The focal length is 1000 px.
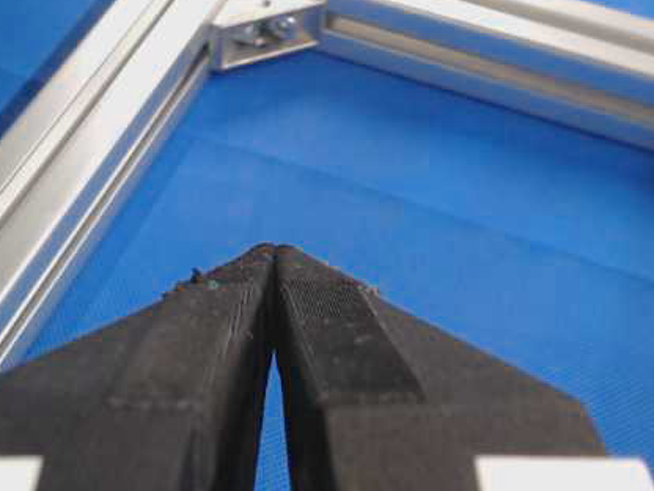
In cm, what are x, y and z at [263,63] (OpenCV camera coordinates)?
(-2.2, -6.3, 34.6)

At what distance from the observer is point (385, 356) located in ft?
0.296

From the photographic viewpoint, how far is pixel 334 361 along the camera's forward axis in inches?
3.52

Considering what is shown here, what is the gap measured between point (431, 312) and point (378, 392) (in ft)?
0.671

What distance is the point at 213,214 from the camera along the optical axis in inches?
11.73

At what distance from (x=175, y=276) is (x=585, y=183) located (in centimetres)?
13.5

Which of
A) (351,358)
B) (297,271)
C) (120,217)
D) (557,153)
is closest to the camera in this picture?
(351,358)

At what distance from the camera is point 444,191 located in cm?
31.5

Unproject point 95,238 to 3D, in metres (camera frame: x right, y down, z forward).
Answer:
(-0.066, -0.002, 0.283)

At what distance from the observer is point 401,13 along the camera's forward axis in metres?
0.333

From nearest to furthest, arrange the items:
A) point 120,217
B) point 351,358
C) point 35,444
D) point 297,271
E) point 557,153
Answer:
1. point 35,444
2. point 351,358
3. point 297,271
4. point 120,217
5. point 557,153

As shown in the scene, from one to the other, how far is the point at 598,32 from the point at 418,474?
0.290 meters

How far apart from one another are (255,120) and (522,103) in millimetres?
90

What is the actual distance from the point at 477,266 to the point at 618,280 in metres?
0.042

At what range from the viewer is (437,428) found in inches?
2.86

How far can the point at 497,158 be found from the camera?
0.327 meters

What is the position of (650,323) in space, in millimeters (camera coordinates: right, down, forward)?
(91, 22, 290)

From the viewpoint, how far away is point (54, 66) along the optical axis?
334 millimetres

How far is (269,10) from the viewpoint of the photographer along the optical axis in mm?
332

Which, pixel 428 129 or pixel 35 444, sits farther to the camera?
pixel 428 129

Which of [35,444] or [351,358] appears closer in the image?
[35,444]
